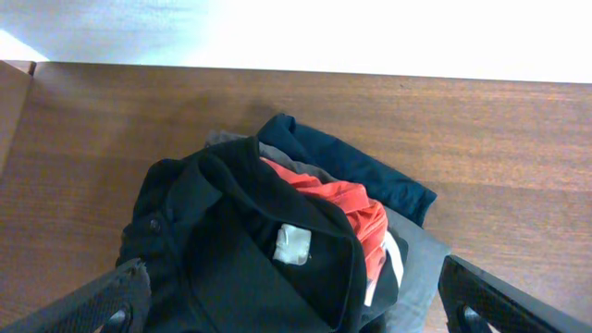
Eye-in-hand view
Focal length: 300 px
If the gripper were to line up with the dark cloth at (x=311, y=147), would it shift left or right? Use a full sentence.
With respect to the fingers, the dark cloth at (x=311, y=147) is located on the right.
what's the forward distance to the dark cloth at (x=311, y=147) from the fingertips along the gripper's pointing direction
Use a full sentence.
Moving straight along its axis, the tool tip reaches the level of the dark cloth at (x=311, y=147) after 29.2 centimetres.
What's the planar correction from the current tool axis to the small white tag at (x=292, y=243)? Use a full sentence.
The gripper should go 0.3 centimetres to the left and 8.3 centimetres down.
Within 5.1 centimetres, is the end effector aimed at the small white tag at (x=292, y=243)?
no
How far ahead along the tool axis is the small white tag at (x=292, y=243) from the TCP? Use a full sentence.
Moving straight along its axis, the tool tip reaches the level of the small white tag at (x=292, y=243) after 11.2 centimetres.
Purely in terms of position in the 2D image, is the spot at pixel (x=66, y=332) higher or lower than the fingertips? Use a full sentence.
The spot at pixel (x=66, y=332) is lower in the 2D image.
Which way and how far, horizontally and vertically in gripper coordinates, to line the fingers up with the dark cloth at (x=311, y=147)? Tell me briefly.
You'd move 1.9 centimetres to the right and 7.7 centimetres down.
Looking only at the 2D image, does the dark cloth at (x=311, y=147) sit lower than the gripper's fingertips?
No.
